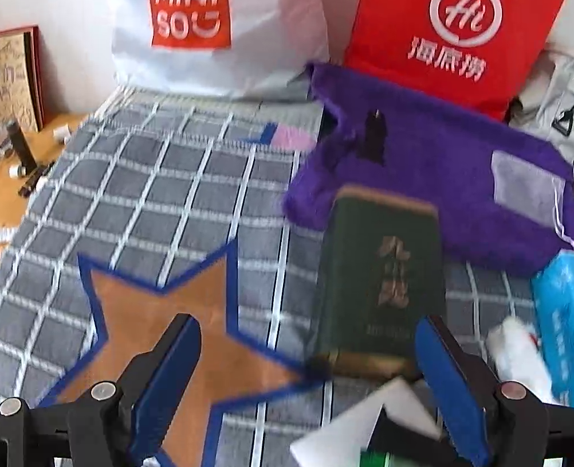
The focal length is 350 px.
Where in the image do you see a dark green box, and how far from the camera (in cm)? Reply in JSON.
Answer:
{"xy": [382, 283], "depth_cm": 20.2}

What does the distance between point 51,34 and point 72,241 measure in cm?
50.1

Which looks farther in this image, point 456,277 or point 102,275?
point 456,277

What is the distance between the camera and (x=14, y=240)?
0.773 ft

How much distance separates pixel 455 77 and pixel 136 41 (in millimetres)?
369

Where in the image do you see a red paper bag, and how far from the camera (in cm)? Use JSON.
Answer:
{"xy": [457, 2], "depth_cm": 28.5}

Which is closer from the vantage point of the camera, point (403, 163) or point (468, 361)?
point (468, 361)

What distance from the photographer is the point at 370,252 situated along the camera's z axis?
214mm

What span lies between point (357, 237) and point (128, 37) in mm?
315

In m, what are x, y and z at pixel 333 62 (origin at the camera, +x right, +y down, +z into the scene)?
(0.057, -0.217, 0.408)

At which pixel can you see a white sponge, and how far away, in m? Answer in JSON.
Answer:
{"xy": [371, 426], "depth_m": 0.180}

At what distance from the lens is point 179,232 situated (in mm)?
275

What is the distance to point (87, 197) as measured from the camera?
0.916 ft

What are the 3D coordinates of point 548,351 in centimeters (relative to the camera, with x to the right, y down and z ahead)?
(23.4, 10.9, 24.0)

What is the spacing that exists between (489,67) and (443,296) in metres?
0.311

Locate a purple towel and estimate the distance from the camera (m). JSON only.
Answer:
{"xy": [434, 174], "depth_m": 0.346}

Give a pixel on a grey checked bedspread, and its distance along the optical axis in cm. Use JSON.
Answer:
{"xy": [153, 197], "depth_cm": 29.2}

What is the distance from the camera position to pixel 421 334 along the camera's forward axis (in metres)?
0.109

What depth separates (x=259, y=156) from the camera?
0.334 meters

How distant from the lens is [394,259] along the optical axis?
8.37 inches

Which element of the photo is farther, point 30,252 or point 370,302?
point 30,252

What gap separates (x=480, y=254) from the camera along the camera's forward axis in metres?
0.278
